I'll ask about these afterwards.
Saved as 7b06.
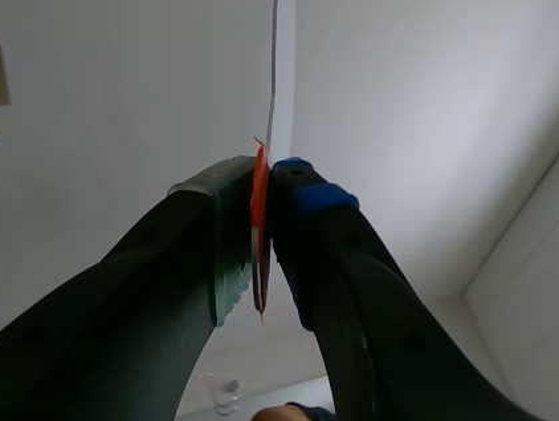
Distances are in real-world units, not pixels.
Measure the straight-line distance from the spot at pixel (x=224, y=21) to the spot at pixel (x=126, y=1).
18.6 cm
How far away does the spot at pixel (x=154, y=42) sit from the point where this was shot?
101.1 cm
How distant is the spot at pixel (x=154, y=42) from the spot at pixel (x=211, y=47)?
11.3 cm
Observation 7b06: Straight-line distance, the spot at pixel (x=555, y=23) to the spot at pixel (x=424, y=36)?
34.6 cm
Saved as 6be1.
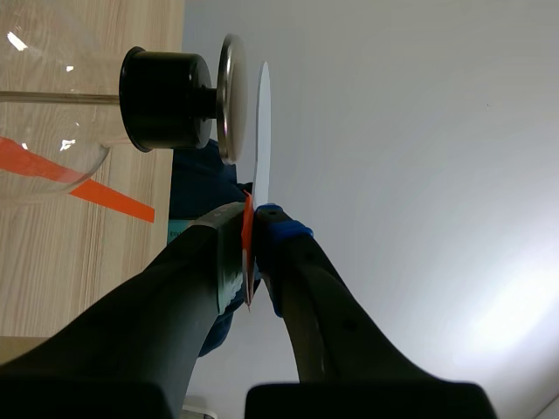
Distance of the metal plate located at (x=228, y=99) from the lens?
11.4 cm
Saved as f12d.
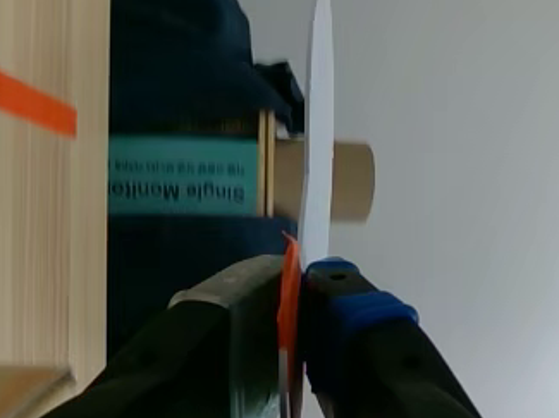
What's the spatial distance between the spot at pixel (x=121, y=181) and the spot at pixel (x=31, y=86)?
19.6 cm
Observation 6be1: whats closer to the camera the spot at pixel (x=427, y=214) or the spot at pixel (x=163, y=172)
the spot at pixel (x=163, y=172)
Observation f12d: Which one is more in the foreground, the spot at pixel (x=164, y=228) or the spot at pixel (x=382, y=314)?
the spot at pixel (x=382, y=314)
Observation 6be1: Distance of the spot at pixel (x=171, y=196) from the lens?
56.7 cm
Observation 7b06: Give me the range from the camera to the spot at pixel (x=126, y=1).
93.4 cm
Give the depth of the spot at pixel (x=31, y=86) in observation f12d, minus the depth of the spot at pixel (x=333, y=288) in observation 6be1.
31.8 cm
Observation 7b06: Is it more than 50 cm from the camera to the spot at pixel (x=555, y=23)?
yes
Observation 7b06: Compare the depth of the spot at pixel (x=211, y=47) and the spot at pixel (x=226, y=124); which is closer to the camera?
the spot at pixel (x=211, y=47)
